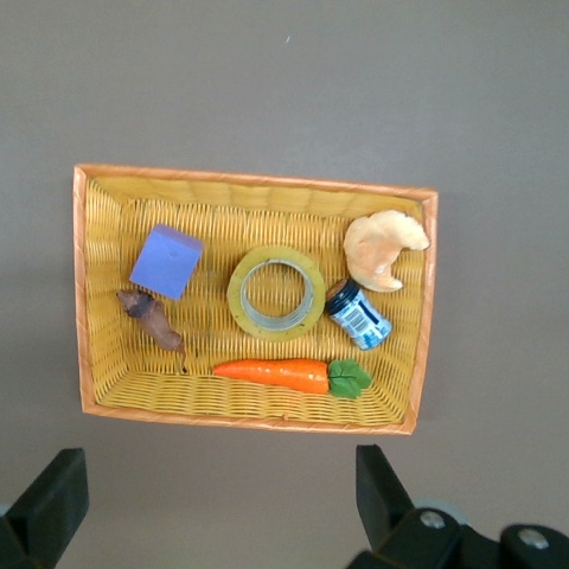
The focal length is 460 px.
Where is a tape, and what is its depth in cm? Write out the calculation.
Pixel: (272, 328)
Edges: (228, 293), (325, 293)
Size in the image = 325 - 228 = 97 px
Real size ≈ 11.0 cm
Distance from the camera = focal length * real size / size in the image = 460 * 11.0 / 97 = 52.2 cm
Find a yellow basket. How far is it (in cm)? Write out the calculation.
Pixel: (133, 379)
Edges: (76, 289), (430, 314)
Size in the image = sqrt((430 - 76)^2 + (314 - 289)^2) = 355 px
Real size ≈ 39.0 cm
Distance from the camera = focal length * real size / size in the image = 460 * 39.0 / 355 = 50.5 cm
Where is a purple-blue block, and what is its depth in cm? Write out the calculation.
Pixel: (170, 255)
Edges: (154, 290), (179, 233)
Size in the image = sqrt((179 - 154)^2 + (290 - 233)^2) = 62 px
Real size ≈ 6.9 cm
Distance from the camera = focal length * real size / size in the image = 460 * 6.9 / 62 = 51.2 cm
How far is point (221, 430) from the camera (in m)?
0.595
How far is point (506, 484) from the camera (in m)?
0.609
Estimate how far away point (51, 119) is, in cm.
53.2
